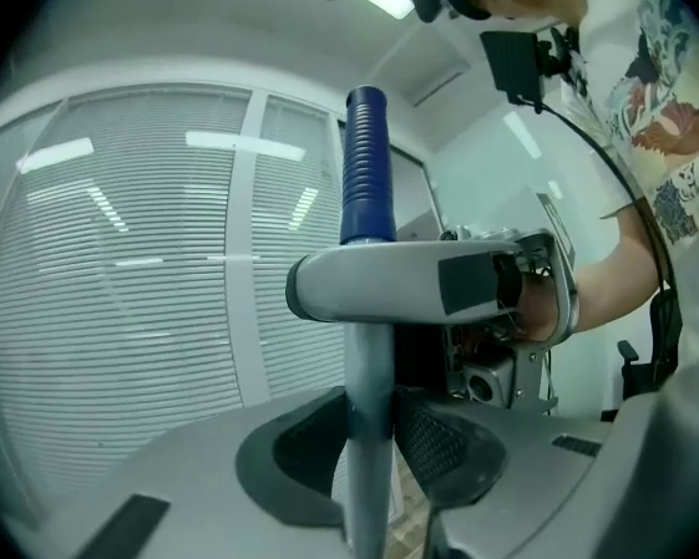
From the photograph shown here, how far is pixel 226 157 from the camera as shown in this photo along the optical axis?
2.251ft

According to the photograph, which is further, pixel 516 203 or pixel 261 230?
pixel 516 203

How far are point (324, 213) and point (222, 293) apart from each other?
1.844 ft

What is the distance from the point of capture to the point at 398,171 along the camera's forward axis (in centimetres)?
151.9

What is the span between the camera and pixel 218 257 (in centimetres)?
60.4

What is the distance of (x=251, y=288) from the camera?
0.635 meters

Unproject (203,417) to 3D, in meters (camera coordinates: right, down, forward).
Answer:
(-0.482, 0.433, 0.435)

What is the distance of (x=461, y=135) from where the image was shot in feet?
4.106

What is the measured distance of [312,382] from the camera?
2.141 ft

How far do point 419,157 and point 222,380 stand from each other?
2058 mm

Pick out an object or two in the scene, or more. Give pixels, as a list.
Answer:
- upright mop handle [368, 448]

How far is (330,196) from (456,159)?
4.013 ft

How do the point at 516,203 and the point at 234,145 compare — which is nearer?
the point at 234,145

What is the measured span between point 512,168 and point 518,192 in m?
0.189

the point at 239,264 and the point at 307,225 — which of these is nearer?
the point at 239,264

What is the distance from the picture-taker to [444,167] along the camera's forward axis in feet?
4.678

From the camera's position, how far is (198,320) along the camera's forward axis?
1.711 feet

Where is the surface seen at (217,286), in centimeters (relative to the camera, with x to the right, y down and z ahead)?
(-45.3, 1.9, 58.0)
